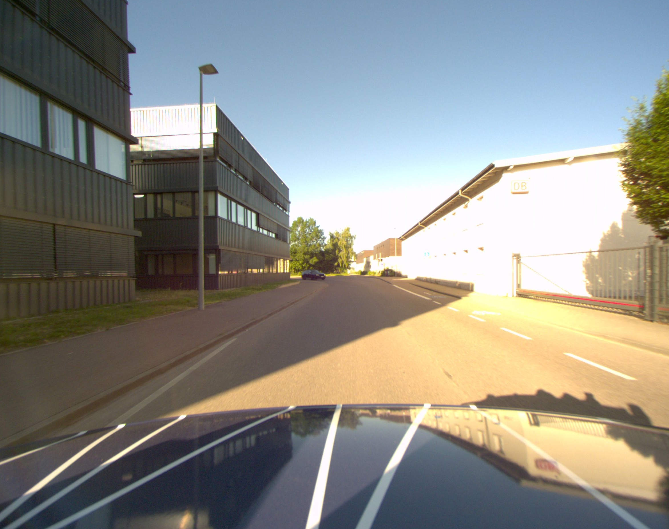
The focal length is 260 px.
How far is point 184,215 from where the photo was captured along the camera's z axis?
17557 mm

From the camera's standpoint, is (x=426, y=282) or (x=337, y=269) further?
(x=337, y=269)

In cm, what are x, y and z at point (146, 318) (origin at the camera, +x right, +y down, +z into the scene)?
(-589, 169, 825)

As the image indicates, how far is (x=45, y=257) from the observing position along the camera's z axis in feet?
23.9

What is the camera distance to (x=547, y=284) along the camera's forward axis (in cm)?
1269

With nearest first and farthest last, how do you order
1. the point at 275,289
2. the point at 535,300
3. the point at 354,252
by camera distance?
the point at 535,300, the point at 275,289, the point at 354,252

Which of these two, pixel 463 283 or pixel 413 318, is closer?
pixel 413 318

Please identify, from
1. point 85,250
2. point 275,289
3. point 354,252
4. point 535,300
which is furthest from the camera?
point 354,252

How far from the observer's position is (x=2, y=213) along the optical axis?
6.52 meters

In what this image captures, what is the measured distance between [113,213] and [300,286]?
1631cm

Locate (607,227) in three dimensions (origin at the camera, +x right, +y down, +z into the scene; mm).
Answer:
(13314, -1778, 12429)

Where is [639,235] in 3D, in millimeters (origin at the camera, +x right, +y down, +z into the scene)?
(14739, -1387, 12303)

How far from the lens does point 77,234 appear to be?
813 centimetres

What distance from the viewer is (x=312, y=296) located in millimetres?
16437

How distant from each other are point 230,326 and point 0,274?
17.5ft

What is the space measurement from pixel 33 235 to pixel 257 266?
583 inches

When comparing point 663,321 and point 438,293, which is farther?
point 438,293

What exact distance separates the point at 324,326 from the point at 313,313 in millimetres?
2290

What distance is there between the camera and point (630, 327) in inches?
259

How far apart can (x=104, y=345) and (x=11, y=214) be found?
4397 millimetres

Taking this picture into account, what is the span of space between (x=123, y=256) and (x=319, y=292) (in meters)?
11.8

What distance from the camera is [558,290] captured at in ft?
41.4

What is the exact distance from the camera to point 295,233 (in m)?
60.9
